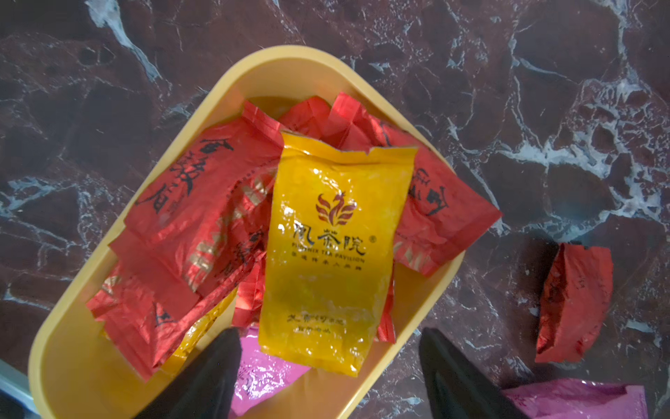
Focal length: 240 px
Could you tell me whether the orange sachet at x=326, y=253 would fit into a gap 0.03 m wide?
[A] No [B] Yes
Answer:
A
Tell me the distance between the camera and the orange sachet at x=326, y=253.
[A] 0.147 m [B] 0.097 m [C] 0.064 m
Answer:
B
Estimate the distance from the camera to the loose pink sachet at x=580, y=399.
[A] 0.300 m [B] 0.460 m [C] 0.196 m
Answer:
C
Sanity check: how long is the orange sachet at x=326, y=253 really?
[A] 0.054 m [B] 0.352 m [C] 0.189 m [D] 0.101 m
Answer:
D
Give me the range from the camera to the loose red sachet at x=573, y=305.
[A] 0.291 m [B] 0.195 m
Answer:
B
